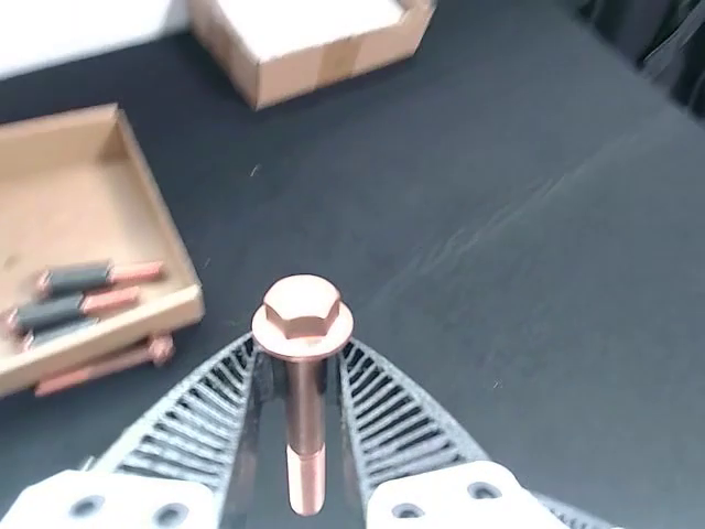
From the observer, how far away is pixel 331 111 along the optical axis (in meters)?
0.411

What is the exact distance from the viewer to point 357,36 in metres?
0.384

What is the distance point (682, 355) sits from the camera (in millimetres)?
381

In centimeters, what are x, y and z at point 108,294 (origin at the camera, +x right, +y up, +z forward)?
(-13.7, -2.2, 29.6)

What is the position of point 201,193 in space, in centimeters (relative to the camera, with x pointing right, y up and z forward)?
(-9.8, 4.4, 34.9)

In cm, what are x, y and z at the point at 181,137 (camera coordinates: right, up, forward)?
(-11.7, 8.7, 36.6)

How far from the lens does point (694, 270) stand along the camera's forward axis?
425 millimetres

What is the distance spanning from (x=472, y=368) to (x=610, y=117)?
31.8 cm

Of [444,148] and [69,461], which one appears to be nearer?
[69,461]

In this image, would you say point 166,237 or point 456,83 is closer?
point 166,237

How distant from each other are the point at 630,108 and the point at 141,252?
48.2cm

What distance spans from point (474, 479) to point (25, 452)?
0.862 feet

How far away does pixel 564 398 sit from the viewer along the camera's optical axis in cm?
33.9

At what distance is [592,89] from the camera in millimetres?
505

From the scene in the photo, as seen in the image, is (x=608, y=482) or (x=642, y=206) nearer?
(x=608, y=482)

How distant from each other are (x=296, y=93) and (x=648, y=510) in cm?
38.1

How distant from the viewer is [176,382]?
287 mm

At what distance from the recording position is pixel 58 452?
10.15 inches

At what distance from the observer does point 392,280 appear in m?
0.351

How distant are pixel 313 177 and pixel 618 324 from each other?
0.255 meters

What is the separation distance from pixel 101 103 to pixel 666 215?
47.7 centimetres
